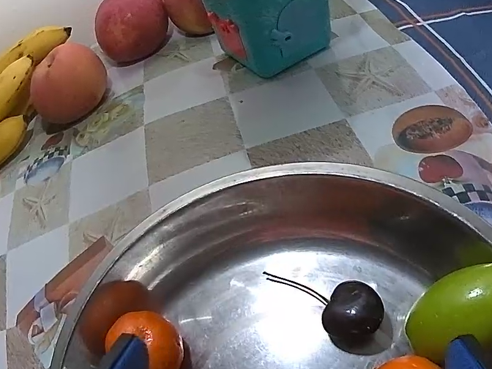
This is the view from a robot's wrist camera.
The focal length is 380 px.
<question>If the green fruit located at (484,302) should be pushed away from the dark round fruit located at (352,316), do the fingers go on its right or left side in the camera image?</question>
<answer>Left.</answer>
<question>If the image were flipped left-to-right, on which side of the dark round fruit located at (352,316) would the green fruit located at (484,302) be, left or right?</question>
<answer>Left.</answer>
